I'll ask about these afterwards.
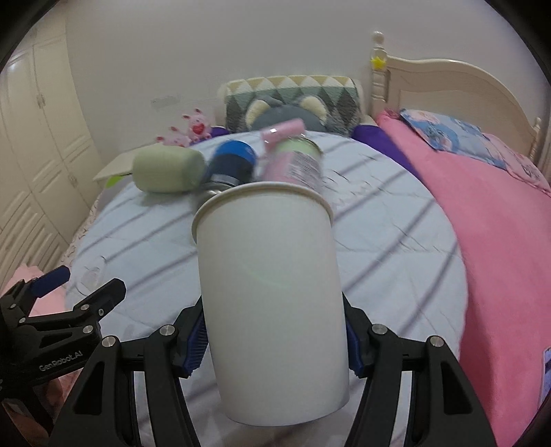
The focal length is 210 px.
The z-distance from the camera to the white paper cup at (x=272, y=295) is sixty-seven millimetres.
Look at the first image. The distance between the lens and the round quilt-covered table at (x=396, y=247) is one hundred eighty-five millimetres.
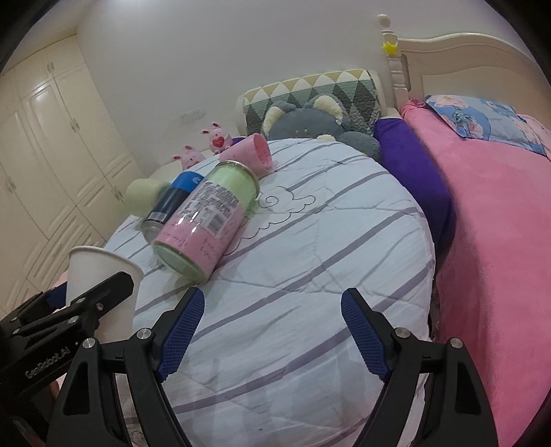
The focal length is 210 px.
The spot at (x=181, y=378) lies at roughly one hundred thirty-one millimetres from the camera.
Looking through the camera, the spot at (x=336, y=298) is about one hundred forty-six millimetres away.
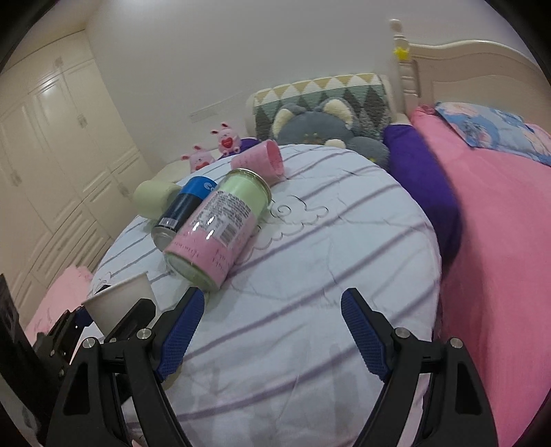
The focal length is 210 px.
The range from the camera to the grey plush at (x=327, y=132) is seven hundred forty-seven millimetres.
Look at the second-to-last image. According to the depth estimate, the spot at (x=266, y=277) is one hundred eighty-two millimetres from the camera.
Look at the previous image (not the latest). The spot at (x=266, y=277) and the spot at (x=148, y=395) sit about one hundred forty-four millimetres from each other.
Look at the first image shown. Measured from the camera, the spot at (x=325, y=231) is eighty-five millimetres away.
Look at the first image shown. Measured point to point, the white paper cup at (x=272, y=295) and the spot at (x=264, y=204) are thirty-four millimetres apart.
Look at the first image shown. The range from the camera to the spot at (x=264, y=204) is eighty millimetres.
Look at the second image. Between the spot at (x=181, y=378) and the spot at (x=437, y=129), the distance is nine hundred fifty-one millimetres.
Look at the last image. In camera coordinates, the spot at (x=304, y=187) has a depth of two hundred eighty-five millimetres.
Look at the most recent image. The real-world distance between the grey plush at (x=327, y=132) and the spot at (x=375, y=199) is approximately six hundred forty-three millimetres.
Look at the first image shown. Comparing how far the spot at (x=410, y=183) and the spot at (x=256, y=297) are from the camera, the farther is the spot at (x=410, y=183).
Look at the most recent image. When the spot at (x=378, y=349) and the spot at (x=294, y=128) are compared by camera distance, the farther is the spot at (x=294, y=128).
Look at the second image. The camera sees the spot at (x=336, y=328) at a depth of one hundred twenty-nine millimetres.
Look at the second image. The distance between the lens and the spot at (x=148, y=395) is forty-one millimetres.
